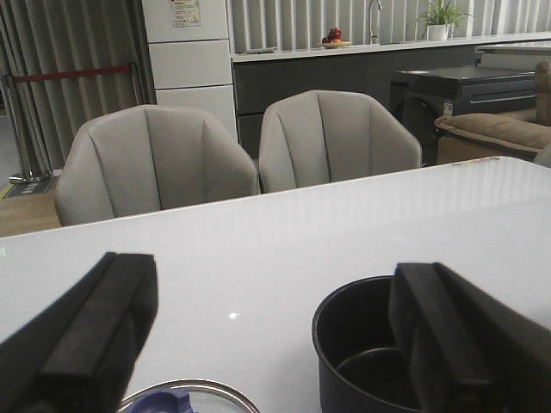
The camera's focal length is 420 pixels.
Could you work out the distance between the point at (436, 197) and the point at (120, 396)?
A: 33.2 inches
B: 21.8 inches
-> A: 33.2 inches
What's the z-distance of the point at (139, 109) from the camera?
A: 44.6 inches
B: 31.6 inches
C: 62.8 inches
-> A: 44.6 inches
Taking the point at (530, 365) as the closer one, how much farther is the point at (337, 207)?
A: 30.1 inches
B: 8.2 inches
C: 15.7 inches
D: 4.3 inches
-> A: 30.1 inches
How far back from the lens is the point at (6, 274)?
A: 15.0 inches
B: 25.8 inches
-> B: 25.8 inches
